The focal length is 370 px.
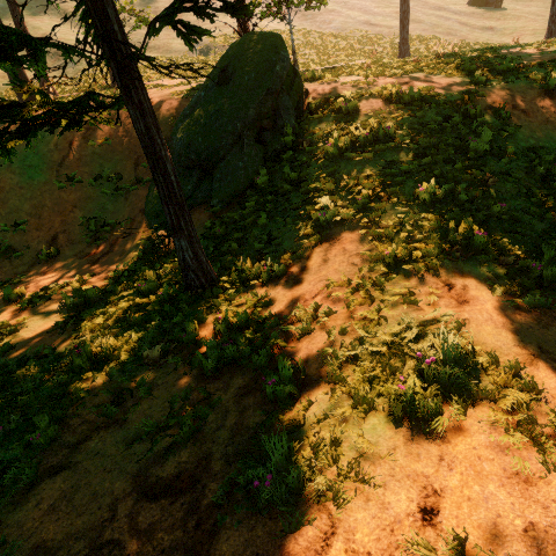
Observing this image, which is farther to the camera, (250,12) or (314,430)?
(250,12)

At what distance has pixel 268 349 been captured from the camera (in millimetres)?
5433

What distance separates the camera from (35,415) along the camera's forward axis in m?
5.35

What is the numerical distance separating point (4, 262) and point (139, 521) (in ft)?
35.3

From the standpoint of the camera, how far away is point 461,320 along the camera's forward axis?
15.6 feet

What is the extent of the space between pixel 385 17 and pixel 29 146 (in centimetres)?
4021

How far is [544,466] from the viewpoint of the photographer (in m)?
2.95

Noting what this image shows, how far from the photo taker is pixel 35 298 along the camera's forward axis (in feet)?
29.7

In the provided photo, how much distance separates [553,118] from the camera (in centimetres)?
904

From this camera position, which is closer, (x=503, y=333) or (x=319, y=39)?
(x=503, y=333)

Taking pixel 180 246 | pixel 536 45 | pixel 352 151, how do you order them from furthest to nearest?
1. pixel 536 45
2. pixel 352 151
3. pixel 180 246

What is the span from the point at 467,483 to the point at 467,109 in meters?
9.73

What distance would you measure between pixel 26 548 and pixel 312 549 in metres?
2.65

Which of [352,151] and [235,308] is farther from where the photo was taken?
[352,151]

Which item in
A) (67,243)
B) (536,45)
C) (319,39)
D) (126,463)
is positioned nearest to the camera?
(126,463)

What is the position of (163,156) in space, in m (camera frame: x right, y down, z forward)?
(-2.04, -2.21, 6.73)

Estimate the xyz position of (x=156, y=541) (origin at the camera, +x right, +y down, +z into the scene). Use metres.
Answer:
(-1.04, 2.29, 3.51)

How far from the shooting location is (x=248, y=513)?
11.4 feet

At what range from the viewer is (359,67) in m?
15.3

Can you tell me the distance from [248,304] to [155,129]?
11.5 ft

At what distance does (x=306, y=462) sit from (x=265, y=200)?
7.30m

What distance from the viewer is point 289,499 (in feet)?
11.1

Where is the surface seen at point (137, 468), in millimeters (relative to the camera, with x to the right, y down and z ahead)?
(-1492, 2027, 4260)
